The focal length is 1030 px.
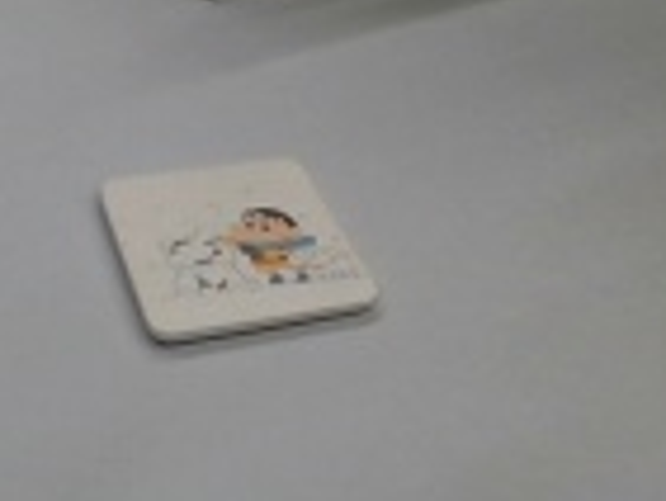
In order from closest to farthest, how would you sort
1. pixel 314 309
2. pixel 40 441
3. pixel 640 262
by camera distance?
pixel 40 441
pixel 314 309
pixel 640 262

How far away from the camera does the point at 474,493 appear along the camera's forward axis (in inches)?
8.73

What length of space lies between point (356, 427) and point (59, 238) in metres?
0.088

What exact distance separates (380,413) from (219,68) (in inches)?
5.46

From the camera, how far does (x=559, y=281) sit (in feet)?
0.902

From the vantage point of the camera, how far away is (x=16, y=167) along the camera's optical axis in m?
0.272

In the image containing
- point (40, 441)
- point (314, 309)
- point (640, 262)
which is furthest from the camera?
point (640, 262)

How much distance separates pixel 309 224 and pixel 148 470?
0.270 ft

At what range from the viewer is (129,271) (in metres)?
0.244

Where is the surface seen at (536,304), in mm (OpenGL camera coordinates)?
(48, -13, -267)

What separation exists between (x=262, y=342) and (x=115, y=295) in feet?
0.121

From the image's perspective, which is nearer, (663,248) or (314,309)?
(314,309)

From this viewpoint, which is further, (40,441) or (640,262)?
(640,262)

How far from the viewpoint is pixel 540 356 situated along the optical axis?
9.99 inches

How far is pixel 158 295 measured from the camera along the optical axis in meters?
0.239

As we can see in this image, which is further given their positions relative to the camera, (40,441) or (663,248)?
(663,248)

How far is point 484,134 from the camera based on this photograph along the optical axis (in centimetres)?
31.9

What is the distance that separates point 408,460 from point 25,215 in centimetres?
11.3

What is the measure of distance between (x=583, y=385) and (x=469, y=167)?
8.0 cm

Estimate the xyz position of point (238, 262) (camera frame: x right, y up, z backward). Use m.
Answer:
(-0.024, -0.003, -0.252)

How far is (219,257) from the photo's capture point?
0.251 meters

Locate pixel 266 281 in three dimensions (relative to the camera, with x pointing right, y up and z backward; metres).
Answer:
(-0.017, -0.007, -0.249)

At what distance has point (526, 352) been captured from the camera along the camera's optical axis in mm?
255
